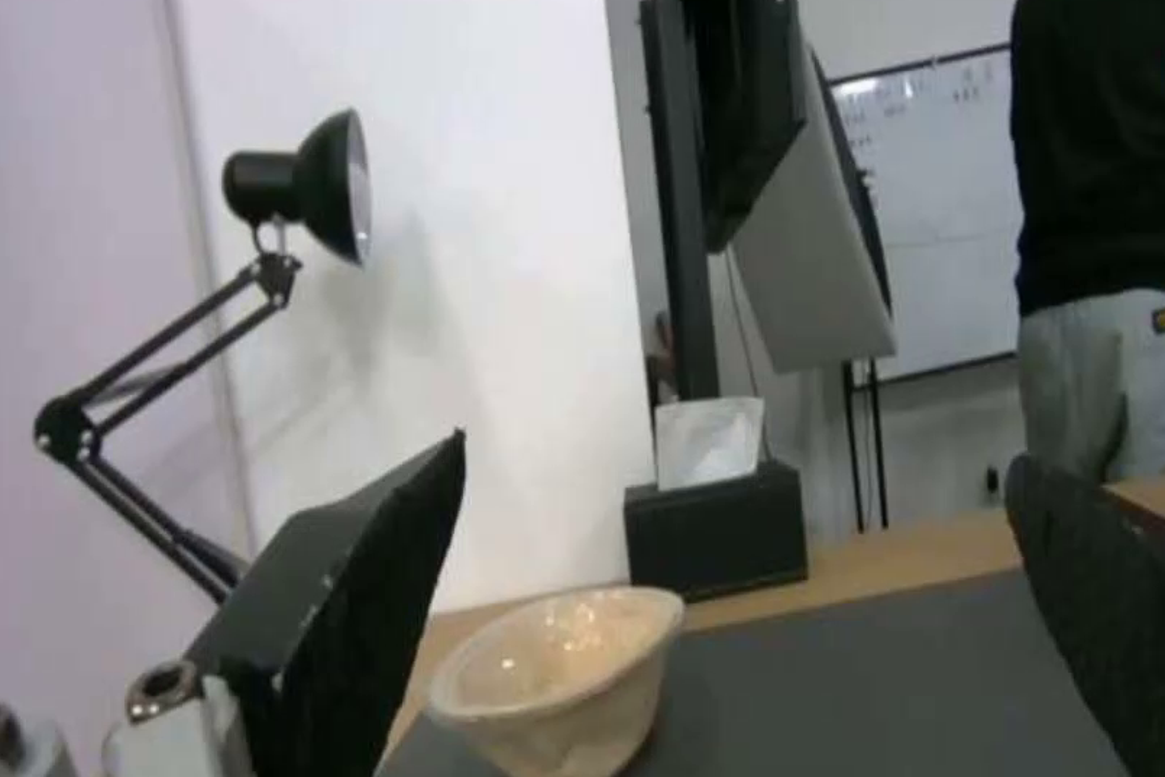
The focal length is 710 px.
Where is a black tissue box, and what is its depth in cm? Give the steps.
Location: (715, 538)
Endpoints: (629, 551), (802, 517)
Span in pixels = √((802 - 629)² + (551 - 517)²) = 176 px
Real span ≈ 19.4 cm
Depth = focal length × real span / span in pixels = 710 × 19.4 / 176 = 78.3 cm
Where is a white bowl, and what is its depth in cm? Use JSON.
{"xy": [543, 719], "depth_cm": 40.9}
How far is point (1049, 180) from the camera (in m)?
1.27
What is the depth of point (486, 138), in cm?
90.1
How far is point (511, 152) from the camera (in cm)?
90.3
